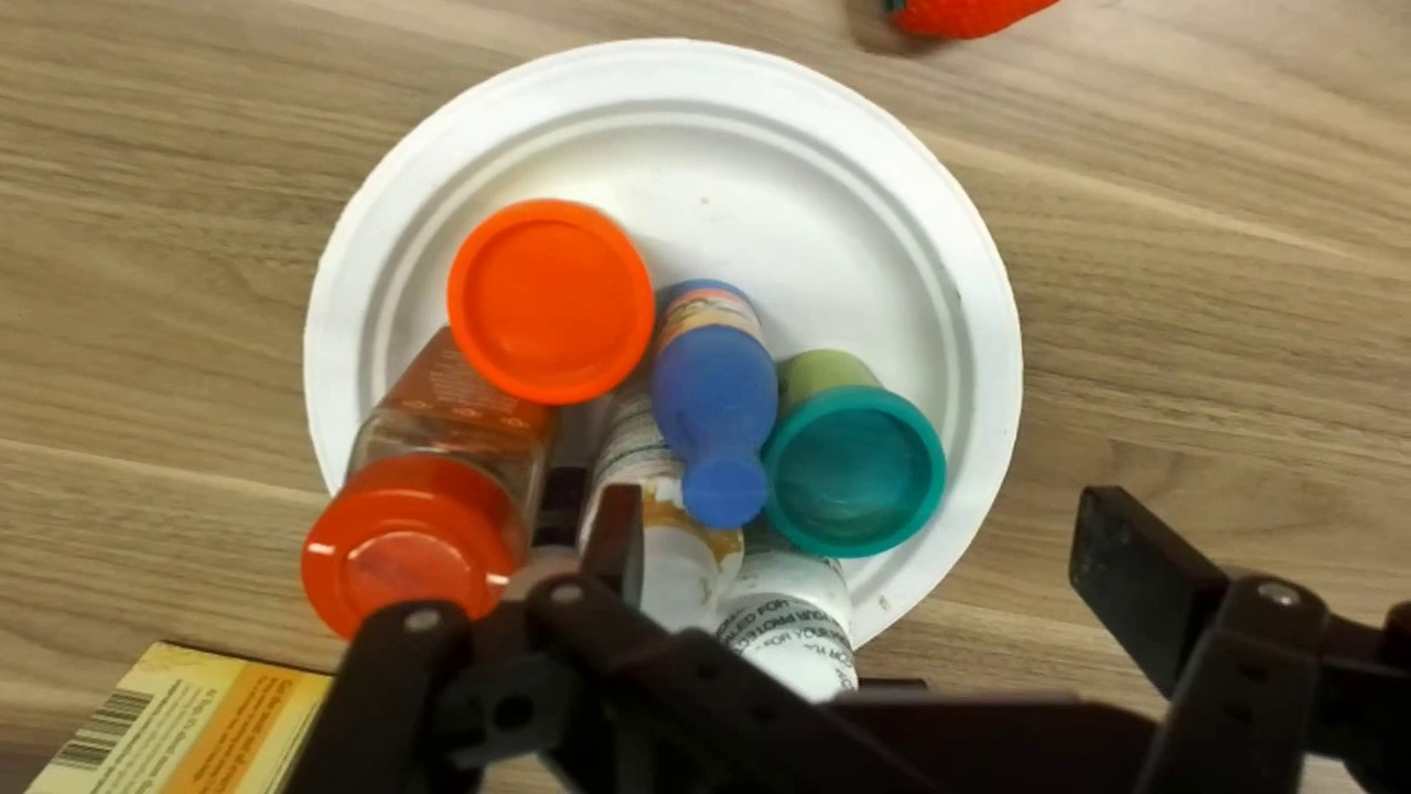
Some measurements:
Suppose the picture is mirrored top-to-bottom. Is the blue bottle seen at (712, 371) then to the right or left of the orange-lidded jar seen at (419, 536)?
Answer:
Right.
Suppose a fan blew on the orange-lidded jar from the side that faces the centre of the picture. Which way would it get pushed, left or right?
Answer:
Left.
